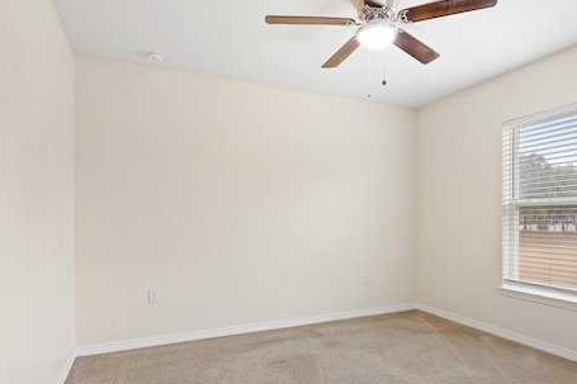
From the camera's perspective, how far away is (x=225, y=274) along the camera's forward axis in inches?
143

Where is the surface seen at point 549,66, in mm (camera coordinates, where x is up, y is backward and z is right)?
(1067, -2995, 2229)

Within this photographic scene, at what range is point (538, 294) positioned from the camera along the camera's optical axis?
2926 mm

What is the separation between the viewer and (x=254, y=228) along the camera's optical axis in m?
3.78

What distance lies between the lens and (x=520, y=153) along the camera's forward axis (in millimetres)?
3292

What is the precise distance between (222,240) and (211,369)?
1.24m

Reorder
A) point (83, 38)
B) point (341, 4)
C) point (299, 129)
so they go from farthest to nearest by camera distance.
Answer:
point (299, 129) > point (83, 38) > point (341, 4)

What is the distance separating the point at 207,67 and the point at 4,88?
1.94m

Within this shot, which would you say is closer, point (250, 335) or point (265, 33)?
point (265, 33)

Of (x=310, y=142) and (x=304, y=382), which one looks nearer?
(x=304, y=382)

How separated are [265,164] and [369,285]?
186 cm

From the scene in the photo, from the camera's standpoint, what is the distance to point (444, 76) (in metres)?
3.52

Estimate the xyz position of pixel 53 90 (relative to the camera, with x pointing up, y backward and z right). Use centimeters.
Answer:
(65, -268, -152)

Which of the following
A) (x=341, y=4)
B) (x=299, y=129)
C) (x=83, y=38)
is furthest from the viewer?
(x=299, y=129)

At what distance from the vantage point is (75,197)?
3246 millimetres

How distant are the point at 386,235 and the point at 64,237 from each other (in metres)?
3.18

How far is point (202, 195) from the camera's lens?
3.62 metres

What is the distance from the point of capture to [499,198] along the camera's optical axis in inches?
135

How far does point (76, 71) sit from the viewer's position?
3342 mm

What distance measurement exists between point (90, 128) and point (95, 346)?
1.83 metres

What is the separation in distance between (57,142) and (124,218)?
85 centimetres

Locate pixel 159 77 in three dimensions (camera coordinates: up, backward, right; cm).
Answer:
(101, -356, -114)

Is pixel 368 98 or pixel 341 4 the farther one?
pixel 368 98
